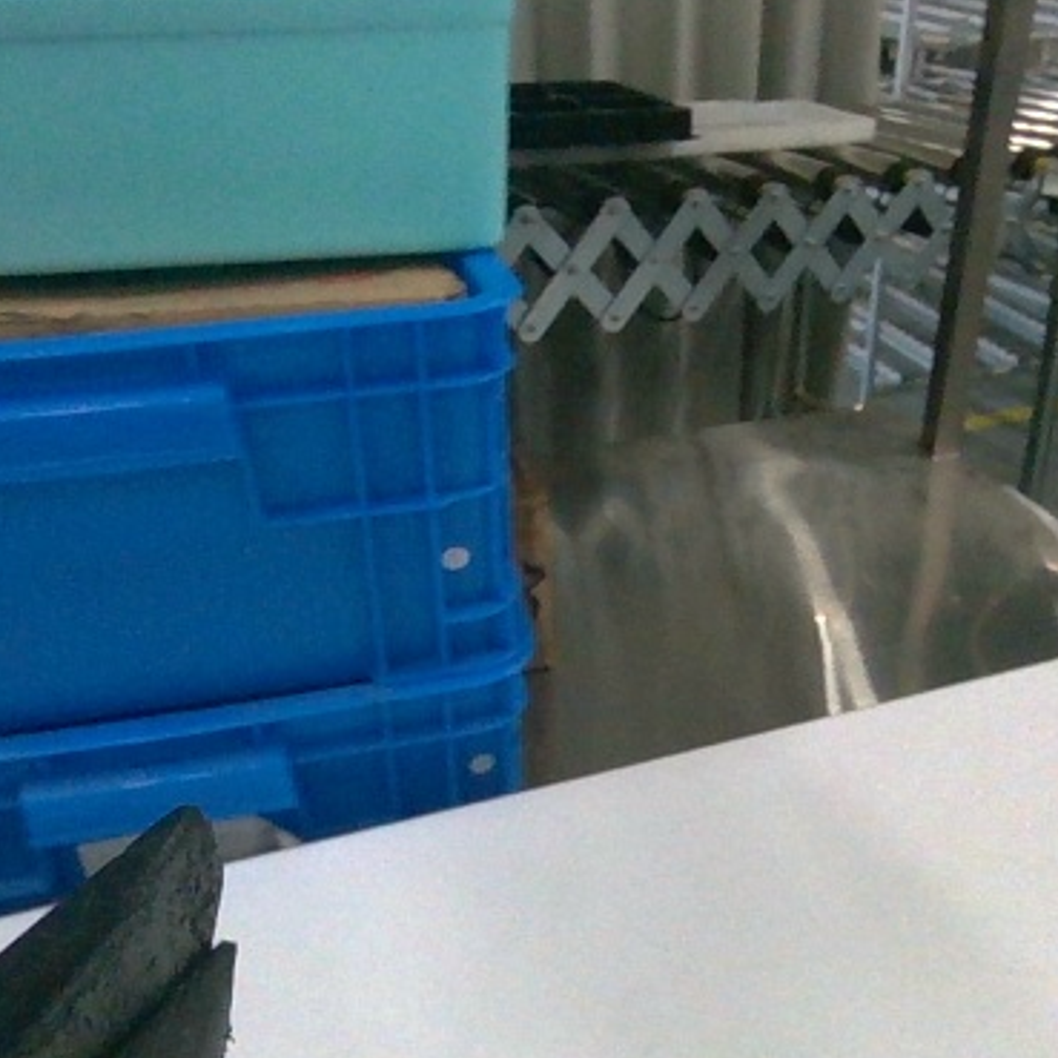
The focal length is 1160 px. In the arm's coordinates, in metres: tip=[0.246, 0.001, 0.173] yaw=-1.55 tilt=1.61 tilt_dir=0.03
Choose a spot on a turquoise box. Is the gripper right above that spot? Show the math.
Turquoise box: at (96, 116)
Spot straight below the gripper: below the image
Error right in the image ≈ -0.187 m
Error up in the image ≈ 0.358 m
Image right, in the arm's axes = (cos(yaw), sin(yaw)) = (cos(-1.55), sin(-1.55)) = (0.021, -1.000)
Image up, in the arm's axes = (-sin(yaw), cos(yaw)) = (1.000, 0.021)
Move = error right * image right + error up * image up = -0.187 * (0.021, -1.000) + 0.358 * (1.000, 0.021) = (0.354, 0.195) m
Target = tip + move = (0.246, 0.001) + (0.354, 0.195) = (0.600, 0.196) m
Distance to move = sqrt(0.354^2 + 0.195^2) = 0.404 m
Lined up (within 0.02 m)? 0.404 >= 0.02, so no
